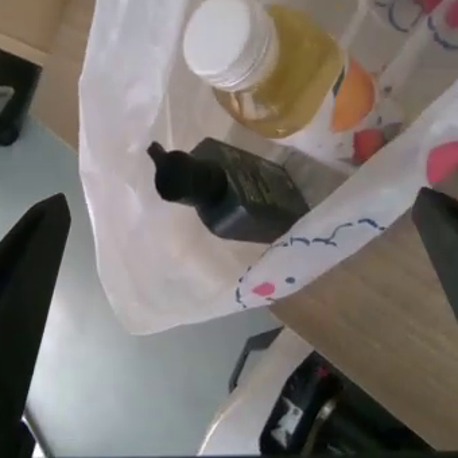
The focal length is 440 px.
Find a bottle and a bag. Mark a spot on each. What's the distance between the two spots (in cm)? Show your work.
Bottle: at (294, 89), depth: about 21.5 cm
Bag: at (450, 42), depth: about 27.4 cm
Offset in the image plane: about 12.0 cm
Depth offset = 27.4 - 21.5 = 5.9 cm
Distance = sqrt(offset in the image plane^2 + depth offset^2) = sqrt(12.0^2 + 5.9^2) = 13.4 cm
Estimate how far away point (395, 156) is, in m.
0.218
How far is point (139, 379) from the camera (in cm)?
151.8
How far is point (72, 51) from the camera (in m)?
0.558
